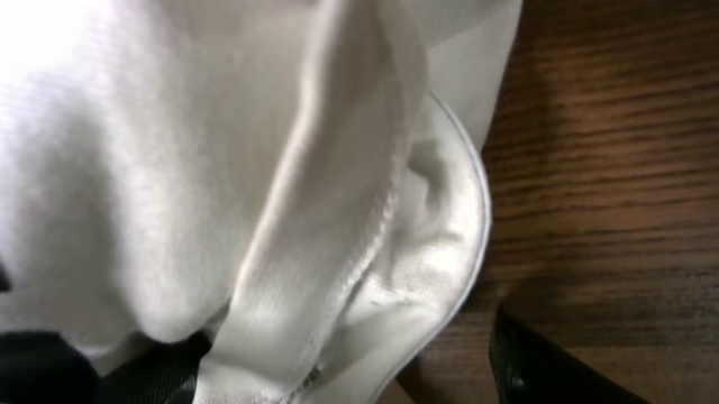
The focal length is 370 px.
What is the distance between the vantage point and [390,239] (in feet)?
0.266

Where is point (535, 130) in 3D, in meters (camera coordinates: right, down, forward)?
(0.037, -0.015, 0.076)

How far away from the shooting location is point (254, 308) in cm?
8.2

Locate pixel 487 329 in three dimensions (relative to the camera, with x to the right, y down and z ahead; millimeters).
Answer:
(33, 33, 95)

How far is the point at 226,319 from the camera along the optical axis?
0.084 m

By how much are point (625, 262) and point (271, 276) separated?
79 millimetres

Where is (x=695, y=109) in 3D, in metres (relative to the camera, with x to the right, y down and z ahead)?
(0.064, -0.018, 0.069)

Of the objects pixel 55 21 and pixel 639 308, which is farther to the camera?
pixel 639 308

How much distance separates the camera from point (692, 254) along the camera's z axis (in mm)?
77

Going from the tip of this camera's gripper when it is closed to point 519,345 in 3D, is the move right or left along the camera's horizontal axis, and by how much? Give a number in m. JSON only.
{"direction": "right", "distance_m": 0.036}

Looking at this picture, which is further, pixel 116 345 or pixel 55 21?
pixel 116 345

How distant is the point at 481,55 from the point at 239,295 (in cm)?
7.1

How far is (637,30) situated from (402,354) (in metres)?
0.086

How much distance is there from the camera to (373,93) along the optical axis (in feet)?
0.232

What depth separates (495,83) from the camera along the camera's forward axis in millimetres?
73

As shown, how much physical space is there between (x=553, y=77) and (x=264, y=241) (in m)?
0.067

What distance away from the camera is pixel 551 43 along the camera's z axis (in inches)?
2.77

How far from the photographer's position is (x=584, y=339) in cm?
8.9

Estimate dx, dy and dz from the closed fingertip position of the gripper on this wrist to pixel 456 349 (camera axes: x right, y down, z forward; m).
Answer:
(0.027, 0.006, 0.004)

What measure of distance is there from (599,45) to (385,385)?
92mm

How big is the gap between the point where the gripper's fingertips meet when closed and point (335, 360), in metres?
0.010

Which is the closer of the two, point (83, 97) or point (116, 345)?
point (83, 97)

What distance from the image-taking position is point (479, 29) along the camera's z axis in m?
0.069

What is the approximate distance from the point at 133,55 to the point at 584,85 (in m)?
0.084
